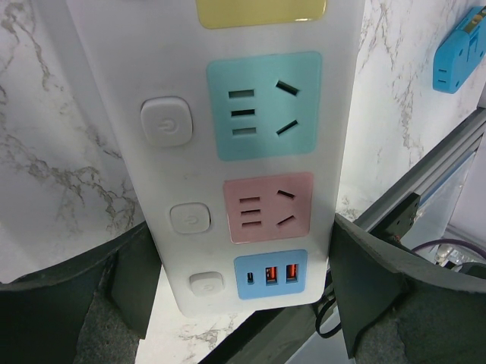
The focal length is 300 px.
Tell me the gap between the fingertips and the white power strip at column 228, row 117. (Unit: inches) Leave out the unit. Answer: 2.7
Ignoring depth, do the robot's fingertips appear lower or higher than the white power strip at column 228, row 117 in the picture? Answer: lower
